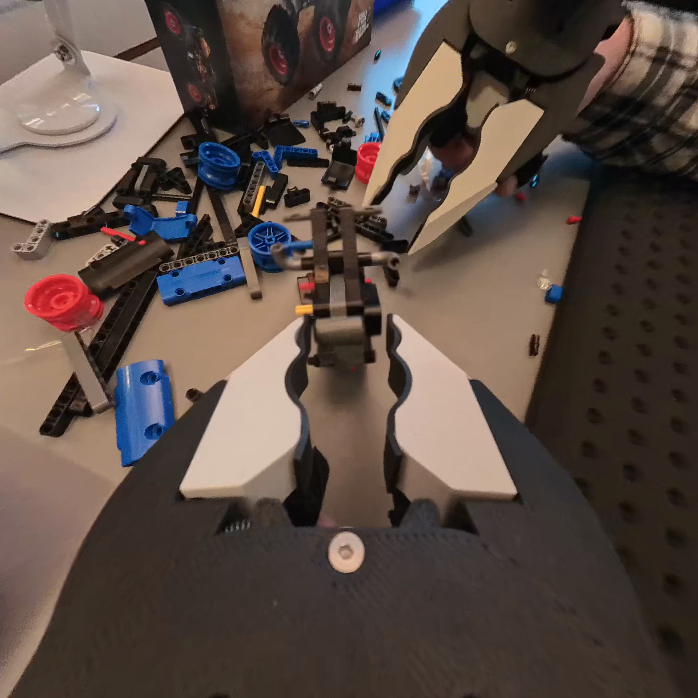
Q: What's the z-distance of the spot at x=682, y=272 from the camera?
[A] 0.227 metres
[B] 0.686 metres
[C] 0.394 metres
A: A
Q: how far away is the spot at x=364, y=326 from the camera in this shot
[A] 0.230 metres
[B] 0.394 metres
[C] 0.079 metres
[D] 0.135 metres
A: D
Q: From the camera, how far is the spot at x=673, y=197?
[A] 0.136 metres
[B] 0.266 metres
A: B
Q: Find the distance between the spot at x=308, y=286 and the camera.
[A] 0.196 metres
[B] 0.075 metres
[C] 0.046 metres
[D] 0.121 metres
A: A
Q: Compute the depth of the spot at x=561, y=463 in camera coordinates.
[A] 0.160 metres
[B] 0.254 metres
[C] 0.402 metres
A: A
